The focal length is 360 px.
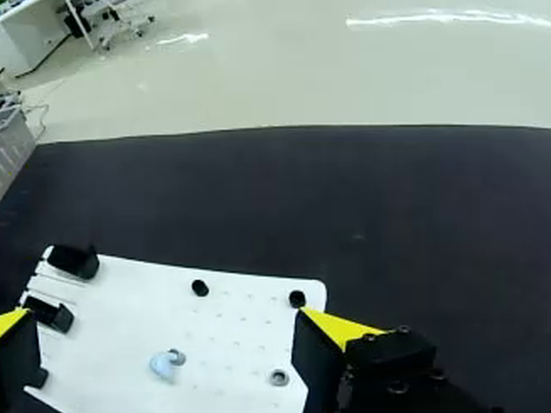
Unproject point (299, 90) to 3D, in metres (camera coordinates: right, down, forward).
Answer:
(0.137, -0.577, 1.740)

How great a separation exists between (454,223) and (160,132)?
1.687 m

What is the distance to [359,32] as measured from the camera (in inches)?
79.01

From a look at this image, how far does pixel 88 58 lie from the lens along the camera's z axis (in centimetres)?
274.4

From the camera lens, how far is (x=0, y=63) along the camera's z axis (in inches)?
112.16

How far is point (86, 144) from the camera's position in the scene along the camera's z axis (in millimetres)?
461

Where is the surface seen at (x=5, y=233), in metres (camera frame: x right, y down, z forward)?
(-0.349, 0.041, 0.371)

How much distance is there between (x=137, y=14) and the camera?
3127mm

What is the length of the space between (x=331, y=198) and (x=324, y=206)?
1.1cm

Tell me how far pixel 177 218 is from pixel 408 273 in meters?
0.223

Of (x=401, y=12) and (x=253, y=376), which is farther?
(x=401, y=12)

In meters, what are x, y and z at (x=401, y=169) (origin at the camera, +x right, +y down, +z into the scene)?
(0.126, -0.034, 0.335)

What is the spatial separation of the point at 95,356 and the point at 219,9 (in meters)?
3.064

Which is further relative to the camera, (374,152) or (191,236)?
(374,152)

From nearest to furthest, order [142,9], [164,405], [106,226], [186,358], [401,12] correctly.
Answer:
[164,405], [186,358], [106,226], [401,12], [142,9]

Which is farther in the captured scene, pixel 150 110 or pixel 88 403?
pixel 150 110

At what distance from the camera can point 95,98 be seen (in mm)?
2177

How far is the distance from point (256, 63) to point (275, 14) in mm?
739

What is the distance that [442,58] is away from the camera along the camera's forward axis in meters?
1.695

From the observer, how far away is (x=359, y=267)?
283 mm

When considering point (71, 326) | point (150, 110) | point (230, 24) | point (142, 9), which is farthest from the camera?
point (142, 9)

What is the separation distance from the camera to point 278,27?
7.341 ft

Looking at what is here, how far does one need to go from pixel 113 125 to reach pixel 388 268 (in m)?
1.986
